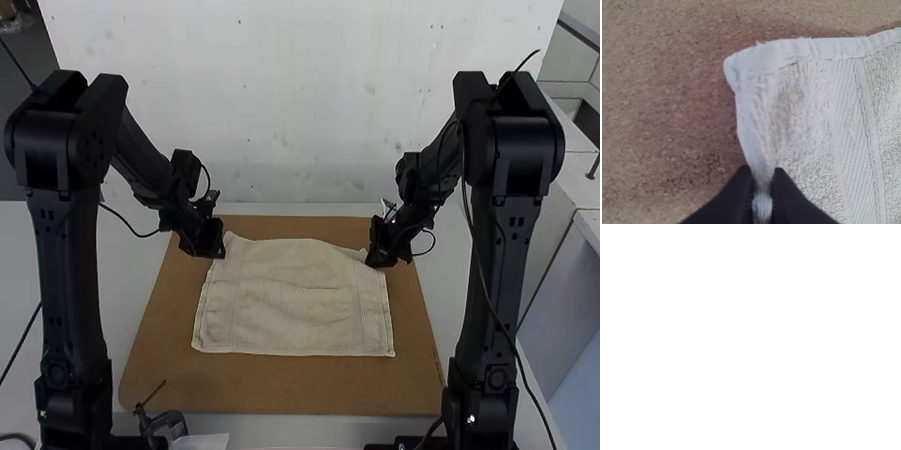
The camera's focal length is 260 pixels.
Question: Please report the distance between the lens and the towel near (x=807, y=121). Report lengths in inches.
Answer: 4.6 inches

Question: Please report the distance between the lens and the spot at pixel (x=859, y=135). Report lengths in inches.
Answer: 4.9 inches

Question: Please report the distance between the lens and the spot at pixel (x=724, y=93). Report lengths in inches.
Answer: 4.1 inches

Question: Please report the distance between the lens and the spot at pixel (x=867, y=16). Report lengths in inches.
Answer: 4.8 inches

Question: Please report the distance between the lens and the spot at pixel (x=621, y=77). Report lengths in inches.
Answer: 3.6 inches

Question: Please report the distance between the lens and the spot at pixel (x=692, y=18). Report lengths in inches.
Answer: 3.9 inches

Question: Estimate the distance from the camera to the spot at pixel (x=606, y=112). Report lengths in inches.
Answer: 3.6 inches

